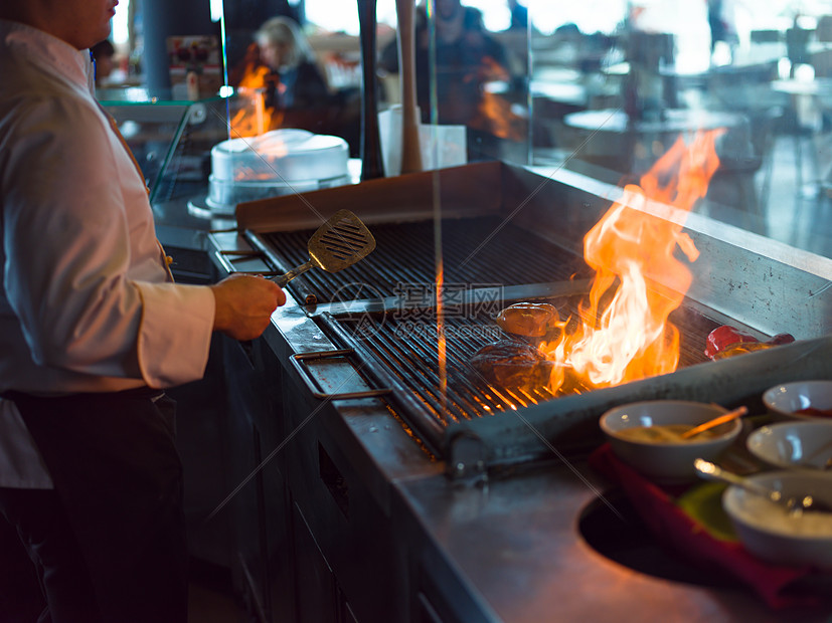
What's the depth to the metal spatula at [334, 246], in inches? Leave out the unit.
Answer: 77.2
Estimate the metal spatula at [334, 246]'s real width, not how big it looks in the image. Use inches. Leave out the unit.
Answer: 3.0
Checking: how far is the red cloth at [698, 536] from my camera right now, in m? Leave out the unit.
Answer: 1.269
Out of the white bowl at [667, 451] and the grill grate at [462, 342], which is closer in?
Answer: white bowl
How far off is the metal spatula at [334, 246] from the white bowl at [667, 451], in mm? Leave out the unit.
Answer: 773
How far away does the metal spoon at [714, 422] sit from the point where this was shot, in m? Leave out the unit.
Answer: 1.401
